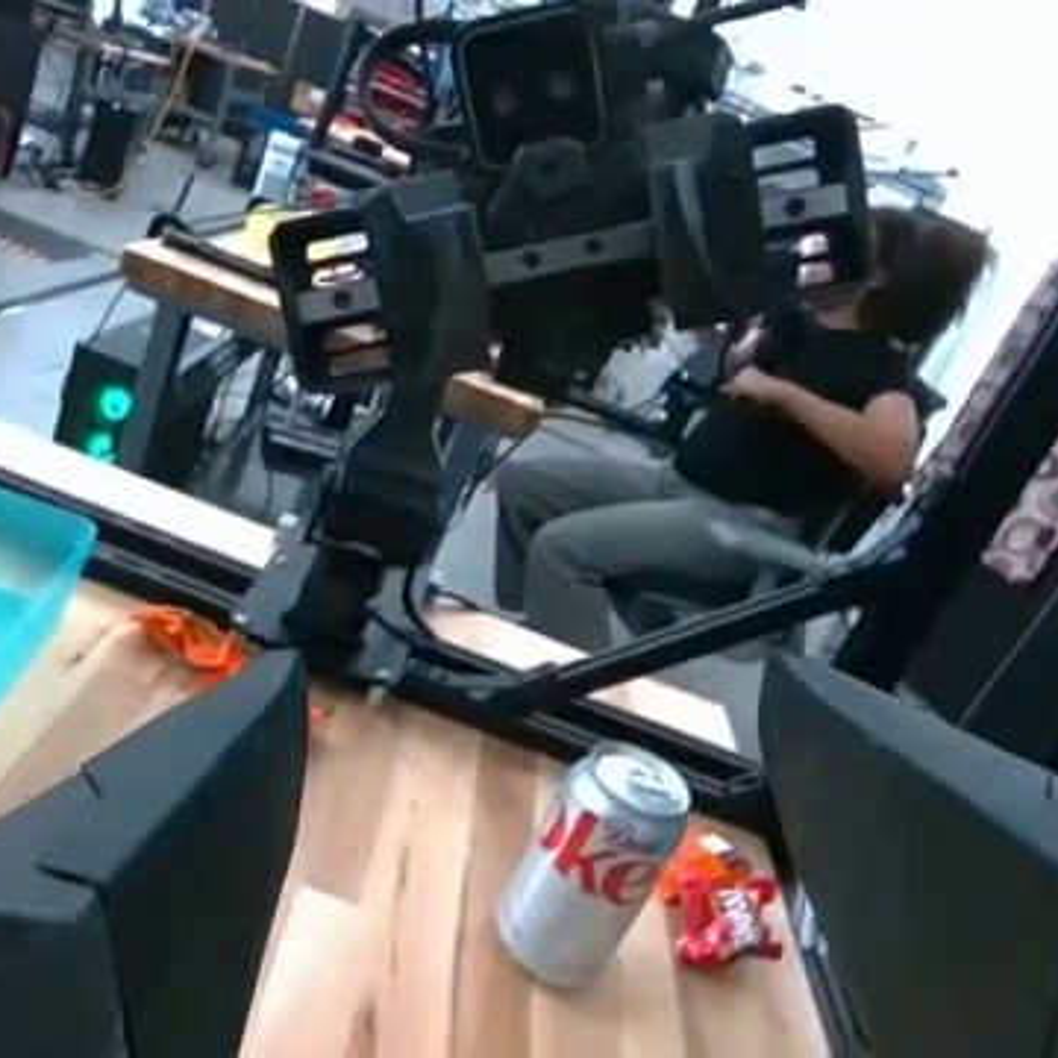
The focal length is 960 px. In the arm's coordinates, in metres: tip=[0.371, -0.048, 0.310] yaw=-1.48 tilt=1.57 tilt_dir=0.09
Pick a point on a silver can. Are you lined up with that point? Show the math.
Silver can: pixel (612, 827)
Going straight down, the gripper lands: below the image
Error right in the image ≈ 0.144 m
Error up in the image ≈ 0.294 m
Image right, in the arm's axes = (cos(yaw), sin(yaw)) = (cos(-1.48), sin(-1.48)) = (0.091, -0.996)
Image up, in the arm's axes = (-sin(yaw), cos(yaw)) = (0.996, 0.091)
Move = error right × image right + error up × image up = 0.144 × (0.091, -0.996) + 0.294 × (0.996, 0.091) = (0.306, -0.117) m
Goal = tip + move = (0.371, -0.048) + (0.306, -0.117) = (0.677, -0.165) m
Distance to move = √(0.306² + (-0.117)²) = 0.328 m
Lined up (within 0.02 m)? 0.328 ≥ 0.02, so no
